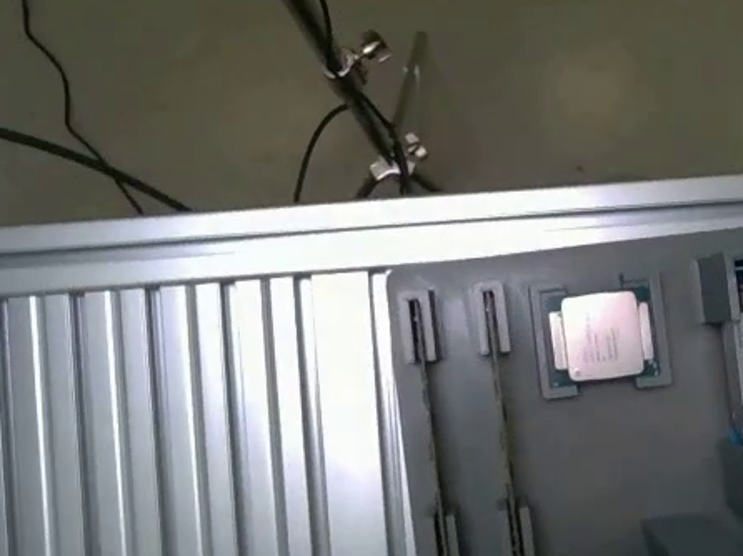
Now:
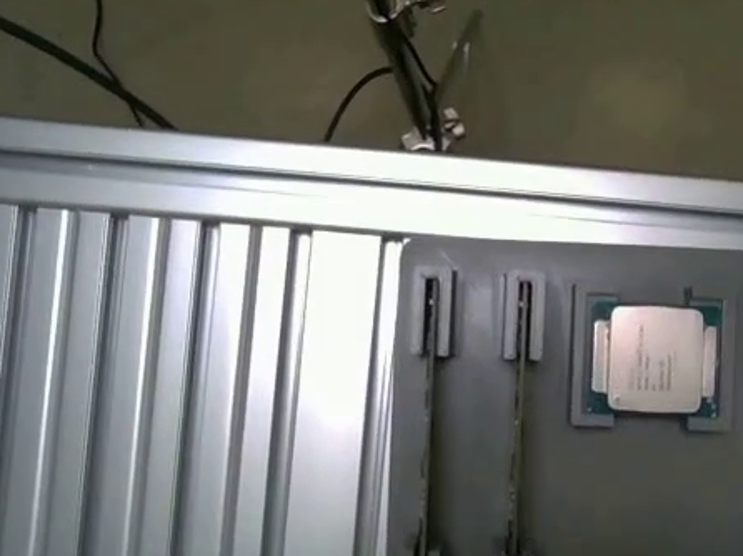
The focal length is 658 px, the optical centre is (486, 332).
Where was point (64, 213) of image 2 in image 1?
[106, 295]
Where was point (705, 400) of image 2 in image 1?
[647, 362]
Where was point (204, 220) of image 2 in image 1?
[219, 281]
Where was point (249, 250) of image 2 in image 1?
[261, 300]
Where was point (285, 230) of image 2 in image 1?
[288, 278]
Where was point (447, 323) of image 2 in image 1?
[431, 334]
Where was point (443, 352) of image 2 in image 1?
[432, 357]
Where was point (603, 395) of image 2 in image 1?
[565, 371]
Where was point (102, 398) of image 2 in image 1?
[161, 440]
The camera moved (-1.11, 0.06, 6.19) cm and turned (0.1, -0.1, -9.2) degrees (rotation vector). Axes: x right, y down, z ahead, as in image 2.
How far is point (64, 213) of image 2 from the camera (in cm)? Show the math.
Match in image 1: (106, 295)
Lens distortion: small
With the camera's turn undone = (106, 295) rotated by (-0.1, 0.1, 9.2) degrees = (118, 236)
Parallax in x = 118 - 64 = 54 px
Pixels from centre = 118 - 486 = -368 px
Depth = (focal length · move right - pixels from centre · move ahead) / parallax = (658 · (-1.11) - (-368) · 6.19) / 54 = (-730.38 - (-2277.92)) / 54 = 1547.54 / 54 = 28.7 cm
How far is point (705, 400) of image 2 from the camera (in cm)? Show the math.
Match in image 1: (647, 362)
Lens distortion: small
With the camera's turn undone = (647, 362) rotated by (-0.1, 0.1, 9.2) degrees = (641, 389)
Parallax in x = 641 - 705 = -64 px
Pixels from centre = 641 - 486 = 155 px
Depth = (focal length · move right - pixels from centre · move ahead) / parallax = (658 · (-1.11) - 155 · 6.19) / (-64) = (-730.38 - 959.45) / (-64) = -1689.83 / (-64) = 26.4 cm
